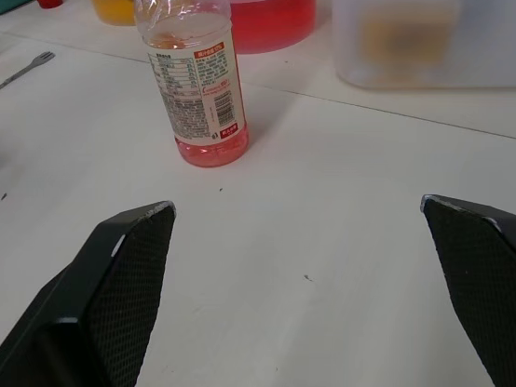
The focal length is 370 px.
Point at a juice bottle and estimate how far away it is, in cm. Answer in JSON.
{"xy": [196, 75], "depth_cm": 24.6}
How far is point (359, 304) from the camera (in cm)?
20.6
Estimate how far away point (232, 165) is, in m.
0.302
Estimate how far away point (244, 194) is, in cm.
27.7
